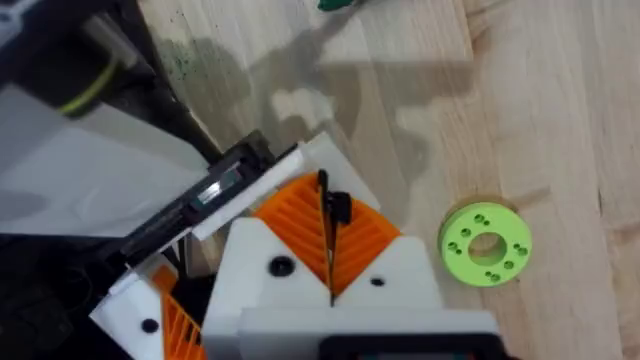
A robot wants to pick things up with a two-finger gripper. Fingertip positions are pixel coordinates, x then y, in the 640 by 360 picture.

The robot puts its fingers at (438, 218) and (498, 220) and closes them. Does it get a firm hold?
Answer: No

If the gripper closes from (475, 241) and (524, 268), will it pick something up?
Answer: Yes

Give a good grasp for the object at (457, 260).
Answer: [[437, 269], [480, 241]]

